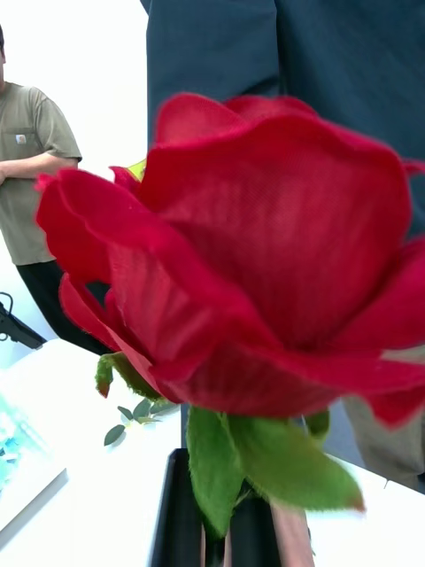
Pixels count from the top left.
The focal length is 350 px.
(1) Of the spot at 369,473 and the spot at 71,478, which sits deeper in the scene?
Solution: The spot at 71,478.
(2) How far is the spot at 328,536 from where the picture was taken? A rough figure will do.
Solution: 39 centimetres.
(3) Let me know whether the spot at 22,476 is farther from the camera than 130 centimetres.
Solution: Nope.
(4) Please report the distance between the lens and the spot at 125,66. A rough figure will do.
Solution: 238 centimetres.
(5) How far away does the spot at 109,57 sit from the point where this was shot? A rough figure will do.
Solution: 229 centimetres.
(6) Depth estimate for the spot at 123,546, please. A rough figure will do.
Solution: 44 centimetres.
